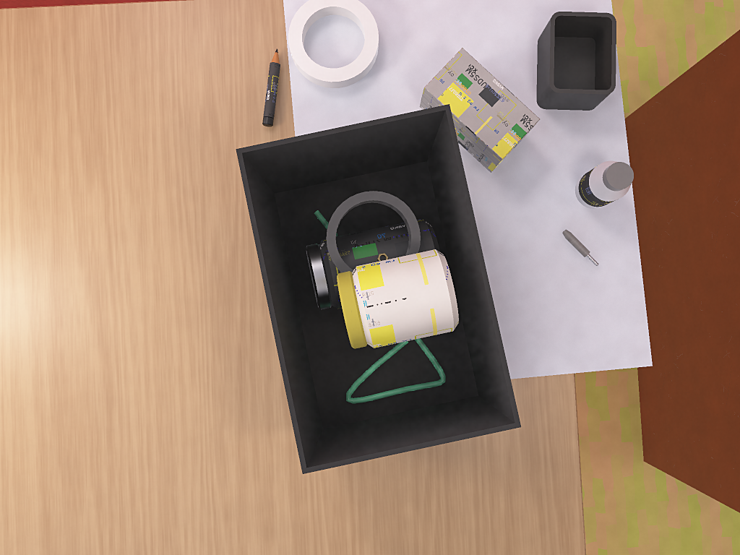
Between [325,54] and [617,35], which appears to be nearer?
[325,54]

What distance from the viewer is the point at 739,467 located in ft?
3.810

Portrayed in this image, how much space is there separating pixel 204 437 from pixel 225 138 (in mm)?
364

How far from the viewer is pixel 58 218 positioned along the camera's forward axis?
2.851 feet

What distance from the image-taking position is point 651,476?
1.578 meters

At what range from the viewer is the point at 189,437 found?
0.855 metres

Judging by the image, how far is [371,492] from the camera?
0.851 m

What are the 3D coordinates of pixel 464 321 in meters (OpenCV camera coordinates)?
(0.111, 0.052, 0.839)

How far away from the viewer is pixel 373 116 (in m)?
0.875

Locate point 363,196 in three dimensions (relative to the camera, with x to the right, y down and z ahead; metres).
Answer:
(-0.006, -0.081, 0.713)

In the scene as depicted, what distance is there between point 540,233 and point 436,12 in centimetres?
30.3

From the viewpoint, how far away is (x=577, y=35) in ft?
2.858

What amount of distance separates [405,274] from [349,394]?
0.831ft

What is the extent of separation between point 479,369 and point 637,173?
0.931 metres

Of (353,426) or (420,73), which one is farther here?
(420,73)

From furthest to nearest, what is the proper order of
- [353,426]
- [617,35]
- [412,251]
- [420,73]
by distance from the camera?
[617,35], [420,73], [353,426], [412,251]

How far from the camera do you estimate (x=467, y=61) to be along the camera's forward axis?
2.631 feet
